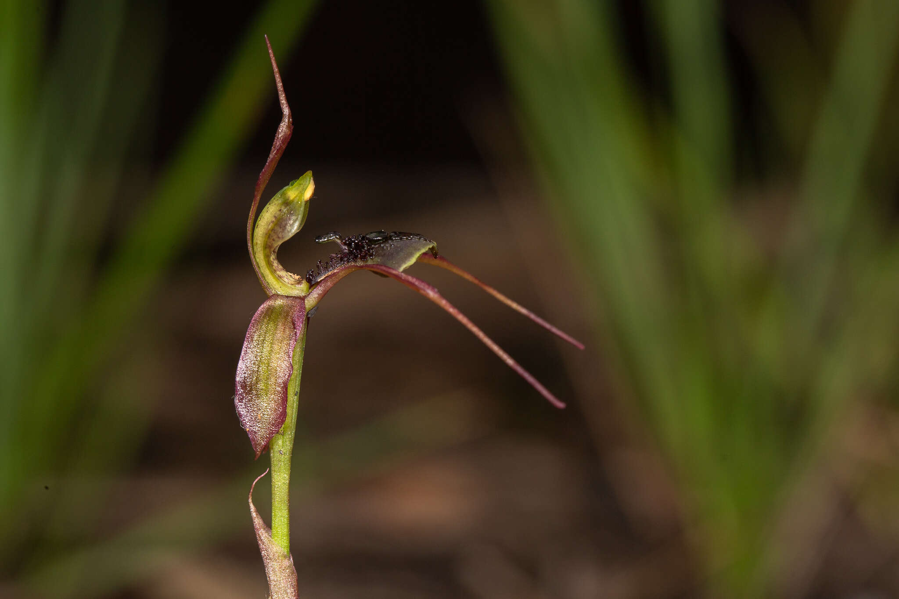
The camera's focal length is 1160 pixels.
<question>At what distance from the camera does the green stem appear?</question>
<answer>5.9 centimeters</answer>
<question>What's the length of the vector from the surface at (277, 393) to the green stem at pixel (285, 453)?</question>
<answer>0.3 centimeters</answer>
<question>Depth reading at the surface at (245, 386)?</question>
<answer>5.8 centimeters</answer>
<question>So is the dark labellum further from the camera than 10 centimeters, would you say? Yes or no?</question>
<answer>no</answer>
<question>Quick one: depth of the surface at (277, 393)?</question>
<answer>5.8 centimeters</answer>
